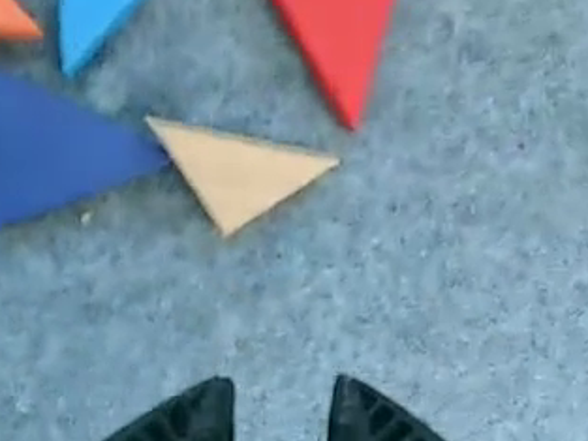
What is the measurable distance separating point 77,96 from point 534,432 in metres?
0.15

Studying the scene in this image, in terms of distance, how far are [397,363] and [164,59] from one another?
0.320 feet

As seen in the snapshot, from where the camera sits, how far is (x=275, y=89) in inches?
8.46

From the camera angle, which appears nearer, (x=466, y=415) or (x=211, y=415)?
(x=211, y=415)

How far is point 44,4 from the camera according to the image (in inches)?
8.20

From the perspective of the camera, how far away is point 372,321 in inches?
8.61

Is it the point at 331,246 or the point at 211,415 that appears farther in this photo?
the point at 331,246

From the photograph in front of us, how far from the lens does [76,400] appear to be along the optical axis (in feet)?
0.69

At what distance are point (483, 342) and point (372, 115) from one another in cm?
6.6

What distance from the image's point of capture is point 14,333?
209mm

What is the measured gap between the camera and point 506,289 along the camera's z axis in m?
0.22

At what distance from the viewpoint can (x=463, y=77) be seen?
0.22 metres

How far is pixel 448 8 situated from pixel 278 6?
45 mm

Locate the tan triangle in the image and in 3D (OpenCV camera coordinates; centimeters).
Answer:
(235, 171), at (-1.4, -1.2, 20.1)

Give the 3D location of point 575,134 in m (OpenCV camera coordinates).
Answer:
(0.074, -0.023, 0.223)

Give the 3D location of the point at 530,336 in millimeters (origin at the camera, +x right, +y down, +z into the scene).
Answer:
(63, 31, 224)

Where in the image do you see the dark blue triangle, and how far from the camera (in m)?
(21,137), 0.200 m

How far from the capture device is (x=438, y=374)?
0.22 m
